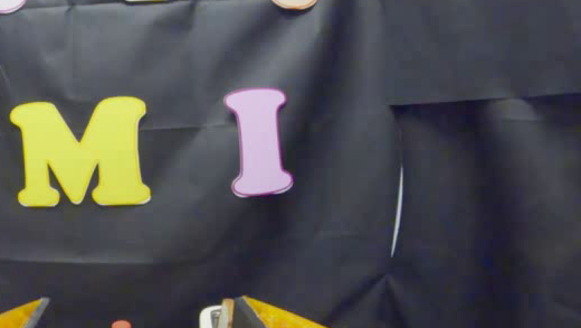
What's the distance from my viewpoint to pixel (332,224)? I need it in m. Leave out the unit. 0.985
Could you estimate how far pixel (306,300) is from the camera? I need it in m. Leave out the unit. 0.977
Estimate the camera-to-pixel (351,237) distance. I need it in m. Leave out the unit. 0.997
